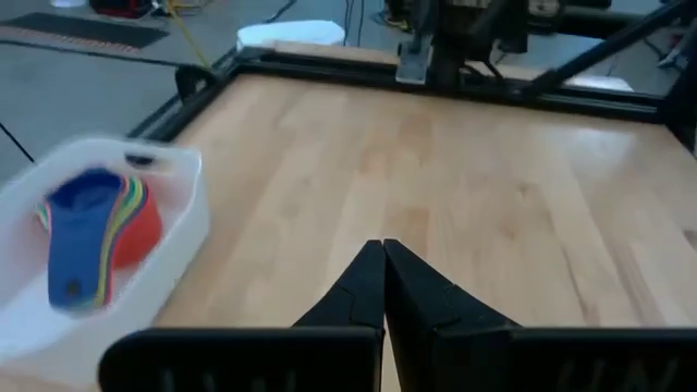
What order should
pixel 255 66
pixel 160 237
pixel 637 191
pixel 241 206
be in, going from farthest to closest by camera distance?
pixel 255 66 > pixel 637 191 > pixel 241 206 > pixel 160 237

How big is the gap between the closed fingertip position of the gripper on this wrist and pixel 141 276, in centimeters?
22.5

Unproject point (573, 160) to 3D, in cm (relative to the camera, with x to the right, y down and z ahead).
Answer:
(30.3, -5.3, 47.8)

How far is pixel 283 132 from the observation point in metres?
0.50

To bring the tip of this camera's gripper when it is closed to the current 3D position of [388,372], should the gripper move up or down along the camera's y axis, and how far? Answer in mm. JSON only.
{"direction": "down", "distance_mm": 114}

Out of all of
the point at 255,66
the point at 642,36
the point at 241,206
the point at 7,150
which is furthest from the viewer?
the point at 7,150

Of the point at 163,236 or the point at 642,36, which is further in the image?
the point at 642,36

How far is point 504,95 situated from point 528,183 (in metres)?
0.21

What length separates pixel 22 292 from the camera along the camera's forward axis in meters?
0.30

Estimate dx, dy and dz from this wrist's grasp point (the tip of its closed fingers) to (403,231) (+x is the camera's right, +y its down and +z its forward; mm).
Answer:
(45, 15, 264)

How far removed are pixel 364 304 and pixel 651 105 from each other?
0.73 metres

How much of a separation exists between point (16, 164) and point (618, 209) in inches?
99.87

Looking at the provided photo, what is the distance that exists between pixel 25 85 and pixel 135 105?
88.2 centimetres

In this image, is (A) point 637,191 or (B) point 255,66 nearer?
(A) point 637,191

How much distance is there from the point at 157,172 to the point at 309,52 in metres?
0.47

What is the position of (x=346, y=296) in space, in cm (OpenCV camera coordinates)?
(-0.1, 1.9, 6.9)

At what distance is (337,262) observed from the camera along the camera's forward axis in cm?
34.1

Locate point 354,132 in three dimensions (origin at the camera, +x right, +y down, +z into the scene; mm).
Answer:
(4, -96, 510)

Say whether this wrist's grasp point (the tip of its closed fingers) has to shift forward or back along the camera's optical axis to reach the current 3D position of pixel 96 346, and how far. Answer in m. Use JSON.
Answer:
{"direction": "forward", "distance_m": 0.123}

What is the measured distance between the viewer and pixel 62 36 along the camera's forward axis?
3.06 meters

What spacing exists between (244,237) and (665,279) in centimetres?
41.7

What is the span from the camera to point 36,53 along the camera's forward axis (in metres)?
2.84

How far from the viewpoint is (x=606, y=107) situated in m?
0.57

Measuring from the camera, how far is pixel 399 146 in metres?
0.49

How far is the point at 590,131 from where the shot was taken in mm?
538

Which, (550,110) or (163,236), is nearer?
(163,236)

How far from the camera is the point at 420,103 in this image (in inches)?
22.83
